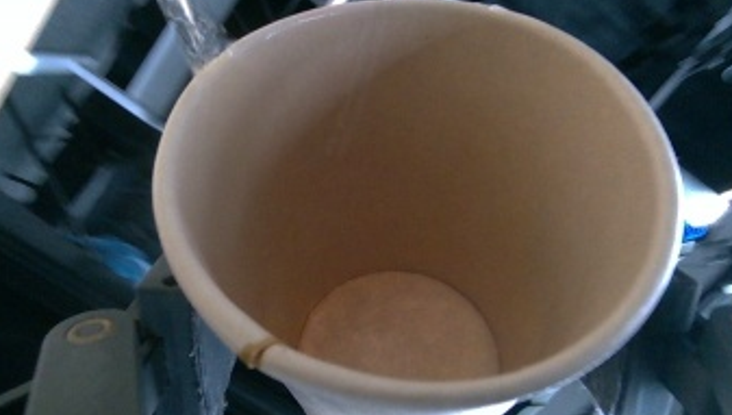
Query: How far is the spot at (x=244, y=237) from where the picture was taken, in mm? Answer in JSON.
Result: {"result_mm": 92}
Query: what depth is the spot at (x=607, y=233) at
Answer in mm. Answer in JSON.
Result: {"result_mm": 77}
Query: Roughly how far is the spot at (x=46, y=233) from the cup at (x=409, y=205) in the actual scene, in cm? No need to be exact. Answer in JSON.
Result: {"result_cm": 141}
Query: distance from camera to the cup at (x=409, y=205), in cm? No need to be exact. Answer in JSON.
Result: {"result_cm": 14}
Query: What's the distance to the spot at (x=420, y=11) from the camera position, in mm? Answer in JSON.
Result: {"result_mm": 88}
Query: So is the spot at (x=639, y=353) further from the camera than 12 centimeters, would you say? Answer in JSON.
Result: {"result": false}
